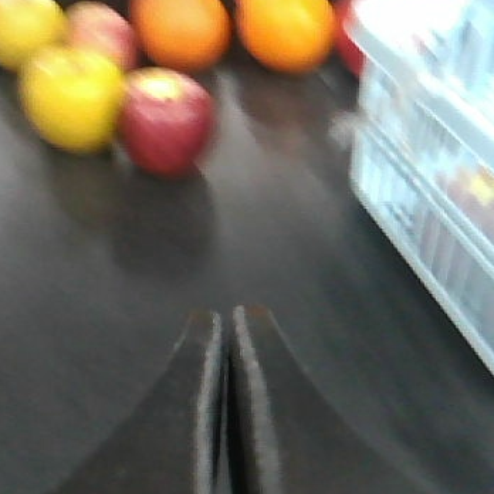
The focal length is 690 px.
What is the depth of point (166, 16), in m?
0.682
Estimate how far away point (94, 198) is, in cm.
54.3
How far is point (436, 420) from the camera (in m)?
0.399
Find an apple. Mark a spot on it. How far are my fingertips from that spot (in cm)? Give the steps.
Where the fingertips would meet: pixel (226, 364), depth ≈ 12.0 cm
Apple: pixel (166, 122), depth ≈ 53.6 cm
Ahead = object depth − fingertip depth = 53.6 − 12.0 = 41.6 cm
Right of the fingertips ≈ -4.5 cm
Down from the fingertips ≈ -8.3 cm
Straight-line distance = √(ahead² + right² + down²) = √(41.6² + (-4.5)² + (-8.3)²) = 42.7 cm
